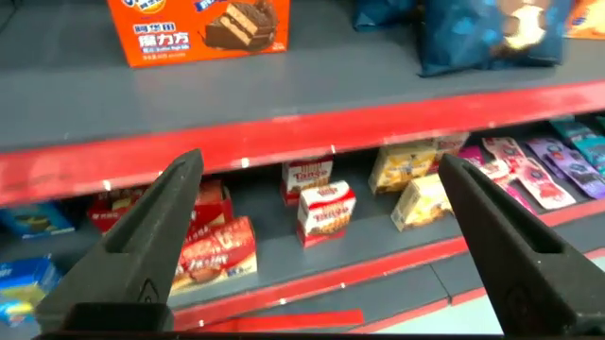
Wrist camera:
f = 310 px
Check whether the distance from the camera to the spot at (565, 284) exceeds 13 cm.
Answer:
No.
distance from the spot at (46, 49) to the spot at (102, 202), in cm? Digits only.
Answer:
29.0
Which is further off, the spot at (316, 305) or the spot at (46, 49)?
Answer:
spot at (316, 305)
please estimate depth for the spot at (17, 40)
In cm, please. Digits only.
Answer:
32.8
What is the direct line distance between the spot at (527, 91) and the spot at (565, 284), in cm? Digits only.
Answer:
36.2
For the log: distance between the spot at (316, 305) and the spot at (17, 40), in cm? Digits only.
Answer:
83.3
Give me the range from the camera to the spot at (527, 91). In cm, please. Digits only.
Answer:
34.9
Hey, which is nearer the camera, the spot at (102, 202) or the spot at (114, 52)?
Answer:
spot at (114, 52)
